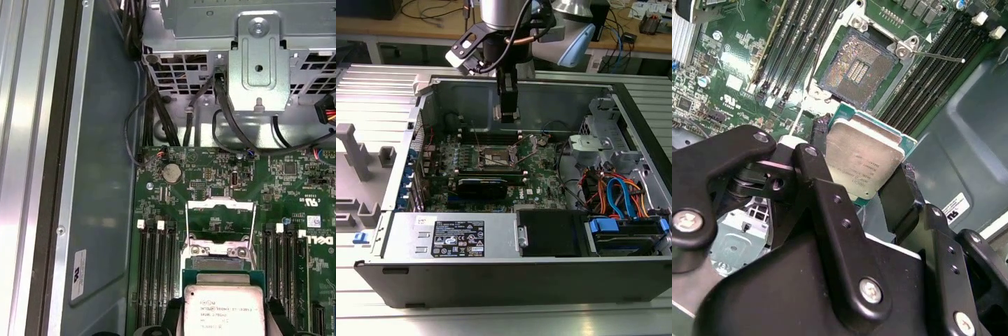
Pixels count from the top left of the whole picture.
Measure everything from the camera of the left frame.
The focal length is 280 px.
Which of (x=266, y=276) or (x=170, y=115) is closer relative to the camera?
(x=266, y=276)

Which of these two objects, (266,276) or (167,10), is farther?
(266,276)

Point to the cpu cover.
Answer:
(220, 204)

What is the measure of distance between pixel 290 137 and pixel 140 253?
0.200 m

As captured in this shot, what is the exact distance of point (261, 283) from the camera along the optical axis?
152 millimetres

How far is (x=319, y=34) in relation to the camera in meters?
0.208

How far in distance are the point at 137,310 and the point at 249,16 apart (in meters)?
0.289

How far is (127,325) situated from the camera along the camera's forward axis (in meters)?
0.278

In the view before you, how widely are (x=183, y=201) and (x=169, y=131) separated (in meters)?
0.076

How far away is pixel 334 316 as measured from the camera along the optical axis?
258 mm

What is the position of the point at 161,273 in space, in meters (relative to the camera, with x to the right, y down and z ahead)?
(-0.007, 0.107, 0.281)

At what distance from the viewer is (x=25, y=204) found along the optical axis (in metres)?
0.335

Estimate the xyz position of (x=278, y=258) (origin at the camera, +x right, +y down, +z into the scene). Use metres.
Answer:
(0.110, 0.091, 0.270)

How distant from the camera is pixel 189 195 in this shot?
289mm

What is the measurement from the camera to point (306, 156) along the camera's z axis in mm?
280

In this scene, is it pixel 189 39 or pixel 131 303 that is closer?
pixel 189 39

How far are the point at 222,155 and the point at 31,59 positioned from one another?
0.863ft

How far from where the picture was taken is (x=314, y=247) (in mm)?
269
